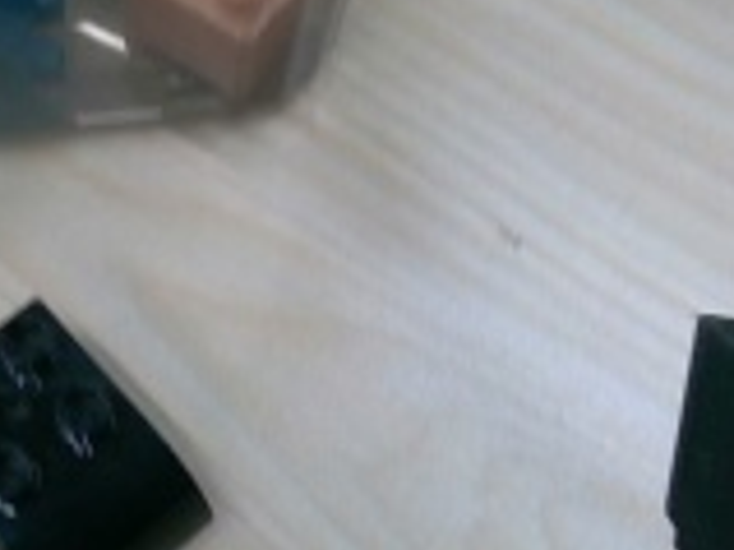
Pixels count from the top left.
Say the depth of the point at (x=371, y=136). Give it in centimetres. No need to be exact.
Answer: 22 centimetres
Is the point at (x=80, y=94) less than 10 centimetres out from the lens?
Answer: No
Give an estimate of the distance between the point at (x=620, y=182) and the point at (x=717, y=381). Give it in centimetres. No need to be exact.
Answer: 13 centimetres
How far away from the viewer does the point at (x=620, y=182) sit? Give it in centimetres. No need to be exact.
Answer: 22 centimetres
How far from the point at (x=371, y=136) is the point at (x=16, y=339)? Give it in centimetres. No need to be exact.
Answer: 9 centimetres
How far does the point at (x=556, y=122) sit from the point at (x=80, y=94)? Give it in centimetres. No need to be exact.
Answer: 10 centimetres
